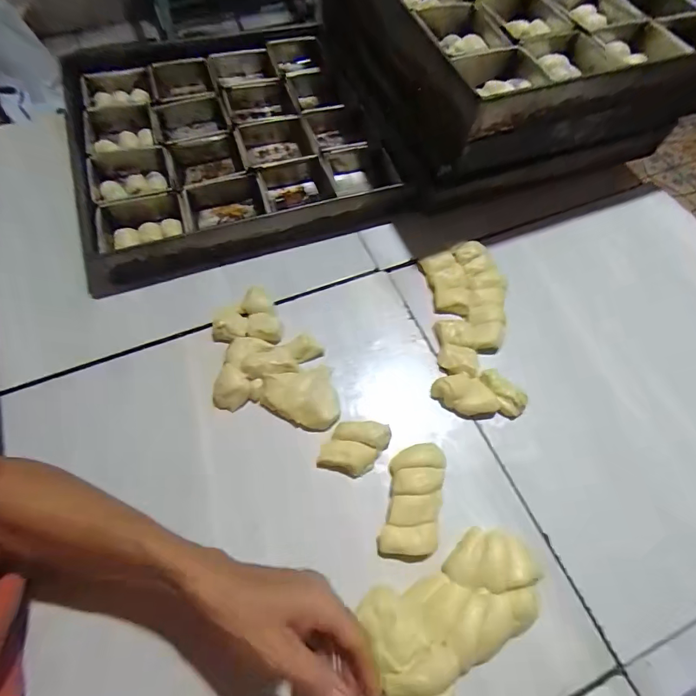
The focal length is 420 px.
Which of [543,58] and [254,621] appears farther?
[543,58]

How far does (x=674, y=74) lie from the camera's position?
1.697 ft

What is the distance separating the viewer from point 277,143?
0.687 metres

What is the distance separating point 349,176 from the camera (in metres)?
0.678

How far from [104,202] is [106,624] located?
51.1 cm

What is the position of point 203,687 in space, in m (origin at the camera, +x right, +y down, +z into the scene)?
(-0.127, 0.300, 0.367)

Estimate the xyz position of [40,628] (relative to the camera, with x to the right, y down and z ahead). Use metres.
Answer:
(-0.278, 0.253, 0.376)

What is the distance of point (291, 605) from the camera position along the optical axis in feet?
0.995

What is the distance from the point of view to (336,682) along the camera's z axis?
0.289m

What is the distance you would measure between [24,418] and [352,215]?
59.0 cm

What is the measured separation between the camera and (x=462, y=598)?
39.1cm

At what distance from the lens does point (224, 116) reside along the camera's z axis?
698 mm

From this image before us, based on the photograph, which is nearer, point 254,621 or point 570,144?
point 254,621

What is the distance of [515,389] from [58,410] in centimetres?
67.7

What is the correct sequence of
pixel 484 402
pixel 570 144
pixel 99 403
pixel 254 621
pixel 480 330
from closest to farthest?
pixel 254 621 < pixel 484 402 < pixel 480 330 < pixel 570 144 < pixel 99 403

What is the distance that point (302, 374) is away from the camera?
491mm

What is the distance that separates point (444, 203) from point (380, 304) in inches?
8.15

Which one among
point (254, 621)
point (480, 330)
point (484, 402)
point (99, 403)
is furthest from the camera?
point (99, 403)

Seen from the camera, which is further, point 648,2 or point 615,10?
point 648,2

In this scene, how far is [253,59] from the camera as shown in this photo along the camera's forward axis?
2.493ft

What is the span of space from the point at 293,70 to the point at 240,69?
0.096m

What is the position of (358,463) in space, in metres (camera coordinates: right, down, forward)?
(0.011, 0.124, 0.450)

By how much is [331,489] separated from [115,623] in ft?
1.251
